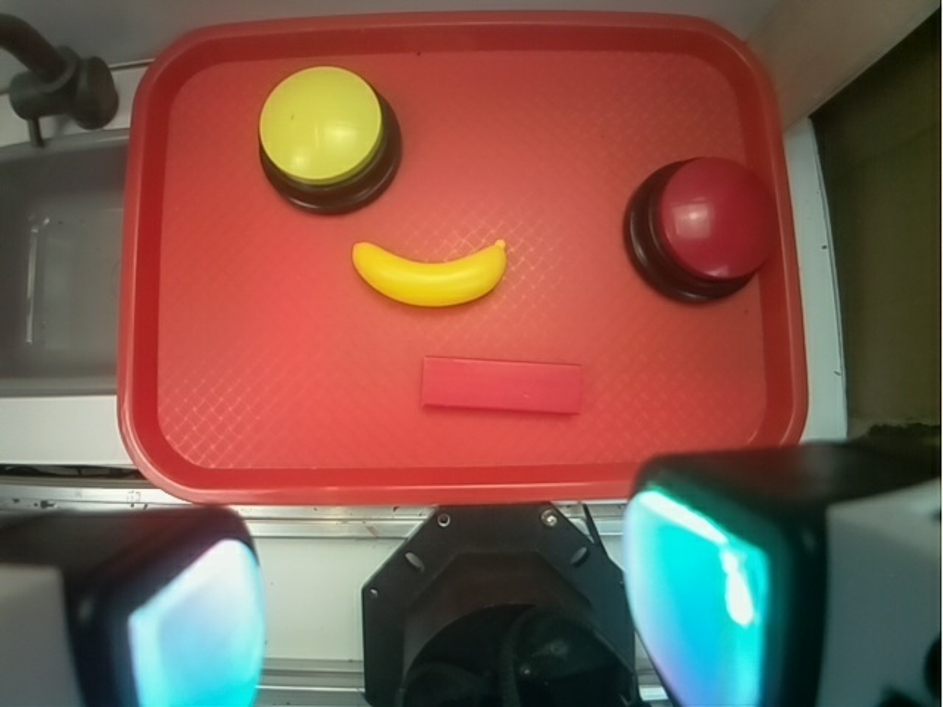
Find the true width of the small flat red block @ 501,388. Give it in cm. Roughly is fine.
3
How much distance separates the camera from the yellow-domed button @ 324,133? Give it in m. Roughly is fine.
0.27
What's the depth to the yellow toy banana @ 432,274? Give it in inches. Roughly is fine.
11
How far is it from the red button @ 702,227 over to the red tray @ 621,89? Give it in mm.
117
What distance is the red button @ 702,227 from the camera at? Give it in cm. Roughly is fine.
27
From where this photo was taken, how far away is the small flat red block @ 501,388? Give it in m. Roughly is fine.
0.28
